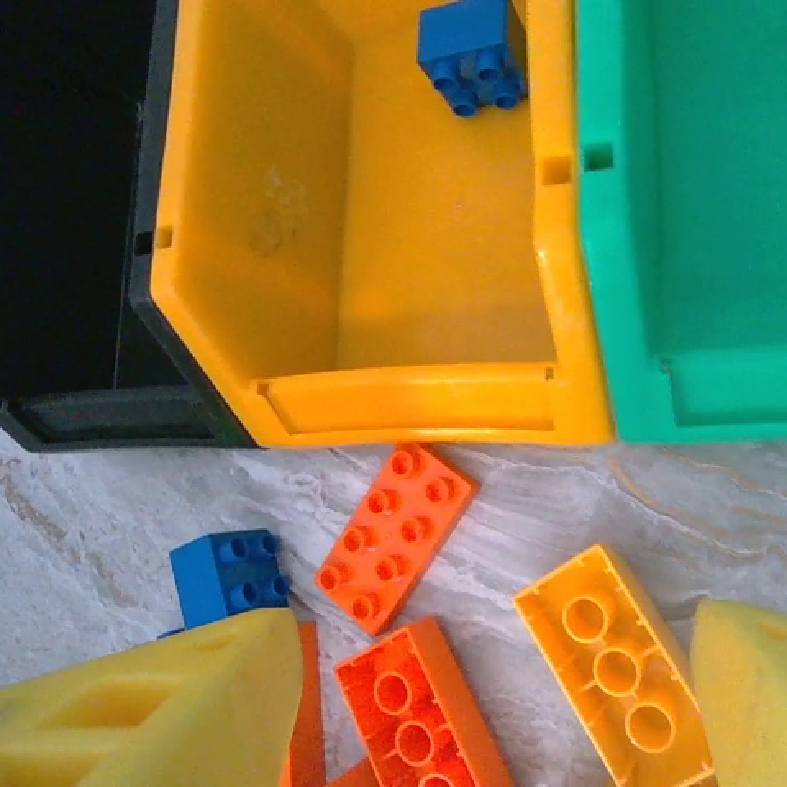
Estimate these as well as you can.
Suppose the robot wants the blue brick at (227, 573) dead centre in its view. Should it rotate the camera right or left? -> left
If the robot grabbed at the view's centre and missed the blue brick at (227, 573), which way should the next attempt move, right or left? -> left
